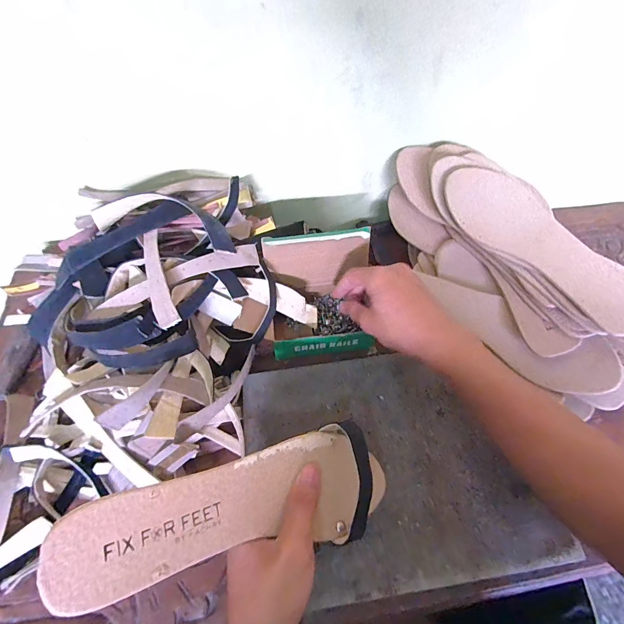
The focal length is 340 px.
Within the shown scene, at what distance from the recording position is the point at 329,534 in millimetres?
266

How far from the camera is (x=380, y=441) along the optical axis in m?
0.35

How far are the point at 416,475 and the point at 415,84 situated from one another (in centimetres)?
40.1

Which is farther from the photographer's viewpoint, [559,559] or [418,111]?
[418,111]

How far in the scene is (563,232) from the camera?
353 mm

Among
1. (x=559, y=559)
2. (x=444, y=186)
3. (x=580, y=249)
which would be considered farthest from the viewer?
(x=444, y=186)

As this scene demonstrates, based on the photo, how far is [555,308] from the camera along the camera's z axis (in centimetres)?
34.2

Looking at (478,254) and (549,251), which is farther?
(478,254)

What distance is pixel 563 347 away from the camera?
34.5 centimetres

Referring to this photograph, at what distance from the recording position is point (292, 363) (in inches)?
16.07

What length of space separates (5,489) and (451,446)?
0.41 meters

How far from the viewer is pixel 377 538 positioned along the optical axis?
0.998 feet

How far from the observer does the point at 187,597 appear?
0.29 m

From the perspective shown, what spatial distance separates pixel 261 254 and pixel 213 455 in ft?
0.70

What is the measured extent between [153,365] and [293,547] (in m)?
0.19

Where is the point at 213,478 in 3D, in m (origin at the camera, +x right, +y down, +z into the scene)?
(-0.066, 0.113, 0.231)

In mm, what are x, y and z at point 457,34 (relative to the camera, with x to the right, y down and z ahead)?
(141, -267, 336)

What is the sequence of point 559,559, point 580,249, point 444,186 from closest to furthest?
1. point 559,559
2. point 580,249
3. point 444,186

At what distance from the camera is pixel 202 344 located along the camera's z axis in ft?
1.17

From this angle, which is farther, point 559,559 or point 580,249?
point 580,249

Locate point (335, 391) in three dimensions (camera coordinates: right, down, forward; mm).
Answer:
(26, 88, 375)

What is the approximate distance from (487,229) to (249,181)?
0.29 m

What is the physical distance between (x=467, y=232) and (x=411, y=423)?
0.22 m
